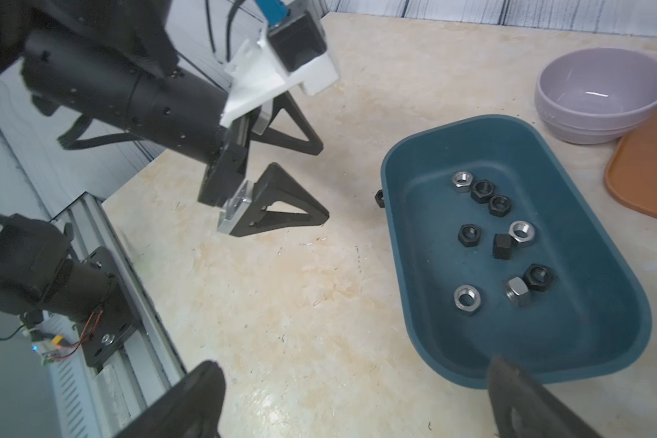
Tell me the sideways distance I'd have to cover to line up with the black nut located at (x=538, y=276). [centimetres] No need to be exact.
Right 17 cm
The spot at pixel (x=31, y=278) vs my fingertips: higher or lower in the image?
Higher
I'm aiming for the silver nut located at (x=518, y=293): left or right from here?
Right
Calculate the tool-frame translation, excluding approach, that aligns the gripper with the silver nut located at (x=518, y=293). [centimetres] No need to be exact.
Right 14 cm / down 9 cm
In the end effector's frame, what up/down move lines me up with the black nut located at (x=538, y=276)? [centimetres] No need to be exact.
Down 9 cm
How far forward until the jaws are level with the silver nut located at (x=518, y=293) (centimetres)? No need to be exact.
~13 cm
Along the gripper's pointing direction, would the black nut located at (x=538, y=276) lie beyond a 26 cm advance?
No
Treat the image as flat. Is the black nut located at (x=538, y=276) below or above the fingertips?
Above
